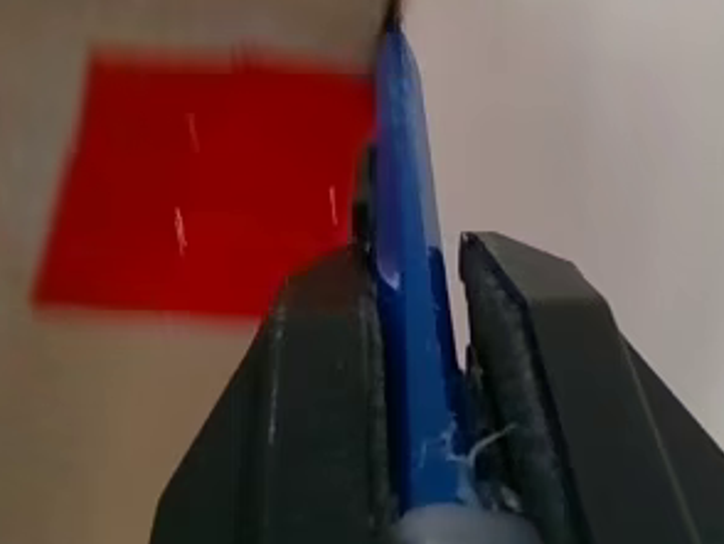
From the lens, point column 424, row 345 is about 7.4 cm away.
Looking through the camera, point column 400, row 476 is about 6.5 cm away.
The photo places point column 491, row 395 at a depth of 7.2 cm.
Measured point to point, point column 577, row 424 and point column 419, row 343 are 1.5 cm apart.
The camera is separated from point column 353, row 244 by 8.9 cm.
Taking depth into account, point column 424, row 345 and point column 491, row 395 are 0.6 cm apart.
